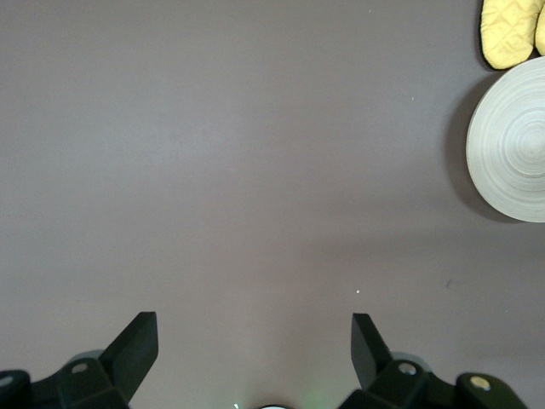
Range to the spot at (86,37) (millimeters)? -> 607 millimeters
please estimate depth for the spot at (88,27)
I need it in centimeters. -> 60.4 centimeters
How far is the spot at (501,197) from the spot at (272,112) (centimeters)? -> 47.0 centimeters
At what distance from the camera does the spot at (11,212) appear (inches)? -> 25.5 inches
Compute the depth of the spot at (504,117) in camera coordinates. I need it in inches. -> 24.0 inches
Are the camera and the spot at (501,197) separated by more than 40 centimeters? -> Yes
